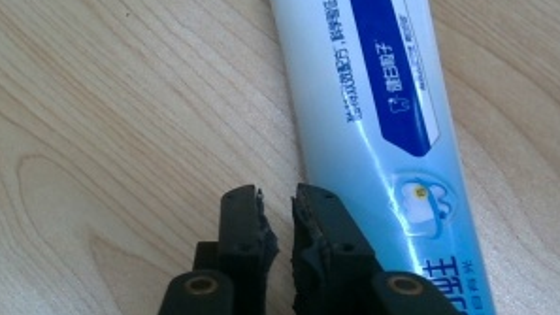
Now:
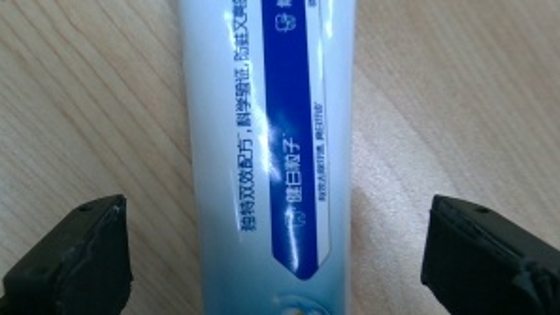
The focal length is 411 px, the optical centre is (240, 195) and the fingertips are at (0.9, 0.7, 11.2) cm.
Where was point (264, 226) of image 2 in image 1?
[370, 114]
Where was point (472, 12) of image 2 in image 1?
out of view
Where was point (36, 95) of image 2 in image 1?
[152, 78]
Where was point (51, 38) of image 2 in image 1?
[164, 35]
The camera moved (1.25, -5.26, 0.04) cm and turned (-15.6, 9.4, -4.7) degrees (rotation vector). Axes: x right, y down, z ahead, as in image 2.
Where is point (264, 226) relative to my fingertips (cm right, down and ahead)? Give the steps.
Same point in image 1: (370, 114)
Lens distortion: small
Without the rotation = (370, 114) rotated by (15.6, -9.4, 4.7) degrees = (318, 3)
Parallax in y = 3 − 226 = -223 px
Pixels from centre = 3 − 195 = -192 px
Depth = (focal length × move down − pixels from centre × move ahead) / parallax = (411 × (-5.26) − (-192) × 0.04) / (-223) = (-2161.86 − (-7.68)) / (-223) = -2154.18 / (-223) = 9.7 cm
Right of the camera = (x − centre x) × depth / focal length = (264 − 240) × 9.7 / 411 = 0.6 cm
Down from the camera = (y − centre y) × depth / focal length = (226 − 195) × 9.7 / 411 = 0.7 cm
Offset = (right, down, depth) − fingertips = (0.6, 0.7, 9.7) − (0.9, 0.7, 11.2) = (-0.3, 0.0, -1.5) cm
Between the fingers? yes
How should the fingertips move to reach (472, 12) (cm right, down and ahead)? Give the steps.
Same point in image 1: out of view, so can't triangulate
Estimated depth ≈ 12.4 cm
Right of the camera = (x − centre x) × depth / focal length = (472 − 240) × 12.4 / 411 = 7.0 cm
Down from the camera = (y − centre y) × depth / focal length = (12 − 195) × 12.4 / 411 = -5.5 cm
Offset = (right, down, depth) − fingertips = (7.0, -5.5, 12.4) − (0.9, 0.7, 11.2) = (6.1, -6.2, 1.2) cm
Between the fingers? no
